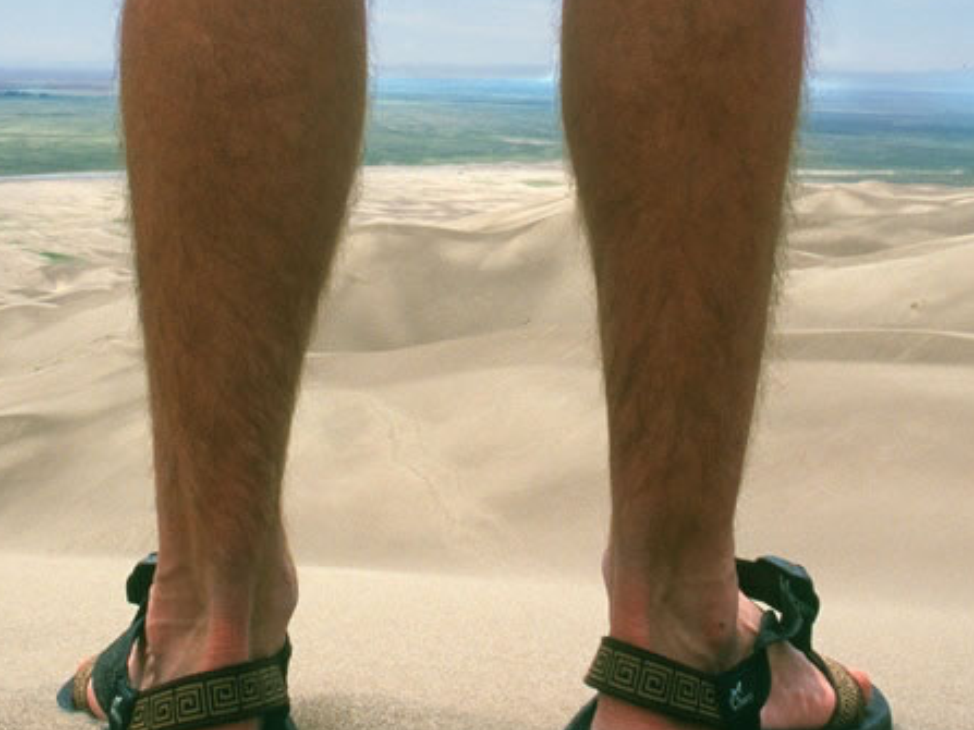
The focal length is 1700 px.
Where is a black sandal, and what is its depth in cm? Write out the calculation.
Location: (735, 696)
Edge pixels: (574, 718), (883, 696)
Span in pixels = √((883 - 574)² + (718 - 696)²) = 310 px
Actual span ≈ 13.0 cm
Depth = focal length × actual span / span in pixels = 1700 × 13.0 / 310 = 71.3 cm
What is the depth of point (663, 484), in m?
0.715
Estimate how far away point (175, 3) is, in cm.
69.7
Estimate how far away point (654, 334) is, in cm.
71.1
